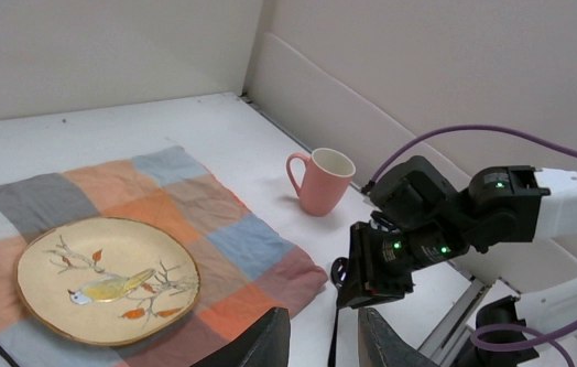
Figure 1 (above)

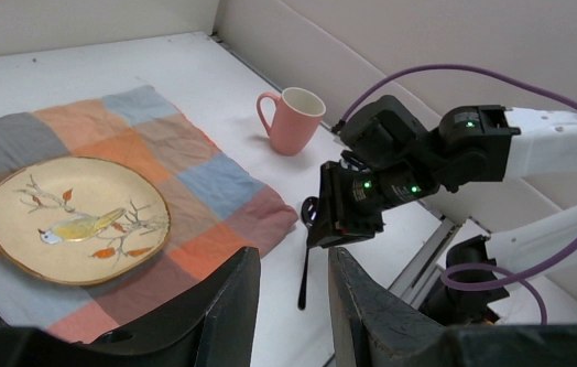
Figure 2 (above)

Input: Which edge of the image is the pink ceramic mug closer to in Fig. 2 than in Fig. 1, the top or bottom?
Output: top
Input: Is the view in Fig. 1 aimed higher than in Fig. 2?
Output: yes
